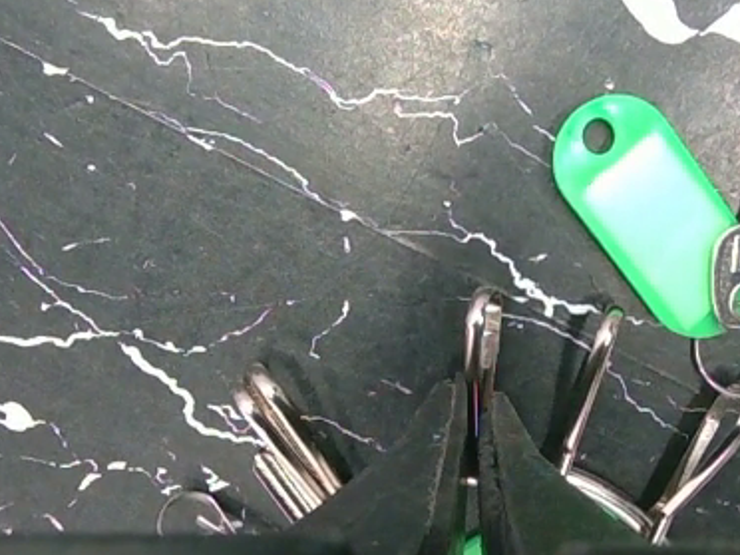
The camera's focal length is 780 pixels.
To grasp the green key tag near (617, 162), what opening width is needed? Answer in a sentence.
The true width of the green key tag near (617, 162) is 22 mm.
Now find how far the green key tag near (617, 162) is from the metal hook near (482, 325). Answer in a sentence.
Taking depth into account, the metal hook near (482, 325) and the green key tag near (617, 162) are 38 mm apart.
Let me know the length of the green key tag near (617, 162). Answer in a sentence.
The real-world length of the green key tag near (617, 162) comes to approximately 40 mm.
